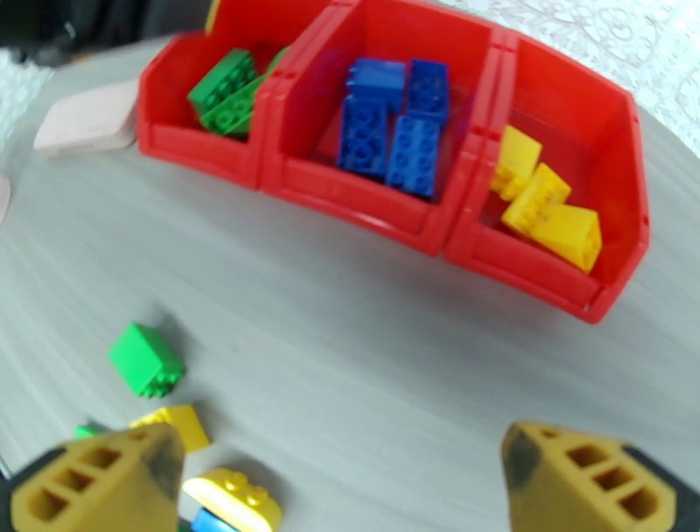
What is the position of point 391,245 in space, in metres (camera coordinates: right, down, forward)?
(0.030, -0.015, 0.245)

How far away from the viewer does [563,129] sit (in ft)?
0.860

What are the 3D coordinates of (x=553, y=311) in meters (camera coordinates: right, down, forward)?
(0.146, 0.030, 0.226)

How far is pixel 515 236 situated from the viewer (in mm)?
239

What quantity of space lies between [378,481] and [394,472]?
12 mm

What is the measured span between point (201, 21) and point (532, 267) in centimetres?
21.7

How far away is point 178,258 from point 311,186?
11.5 cm

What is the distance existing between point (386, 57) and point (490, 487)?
1.131 feet

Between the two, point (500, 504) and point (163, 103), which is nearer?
point (500, 504)

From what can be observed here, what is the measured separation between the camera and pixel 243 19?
27.0cm

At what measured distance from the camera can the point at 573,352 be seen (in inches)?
8.54

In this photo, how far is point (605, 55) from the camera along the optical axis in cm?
28.0

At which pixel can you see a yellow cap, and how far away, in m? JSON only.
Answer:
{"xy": [232, 495], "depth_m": 0.173}

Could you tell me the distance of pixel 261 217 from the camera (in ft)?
0.838

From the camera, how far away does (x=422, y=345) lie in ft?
0.740

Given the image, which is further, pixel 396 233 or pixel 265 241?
pixel 265 241

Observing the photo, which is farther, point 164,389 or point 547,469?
point 164,389

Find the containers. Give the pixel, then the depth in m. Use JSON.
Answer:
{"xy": [350, 197], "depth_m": 0.213}

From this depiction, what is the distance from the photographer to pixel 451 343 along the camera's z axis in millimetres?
225
